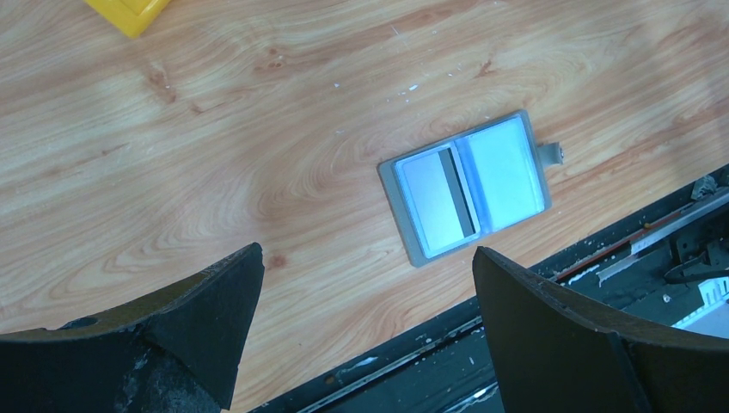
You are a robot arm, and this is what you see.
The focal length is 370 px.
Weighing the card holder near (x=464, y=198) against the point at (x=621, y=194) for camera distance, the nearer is the card holder near (x=464, y=198).
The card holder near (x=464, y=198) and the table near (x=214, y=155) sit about 8.8 inches from each other.
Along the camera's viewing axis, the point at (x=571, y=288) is 15.9 inches out.
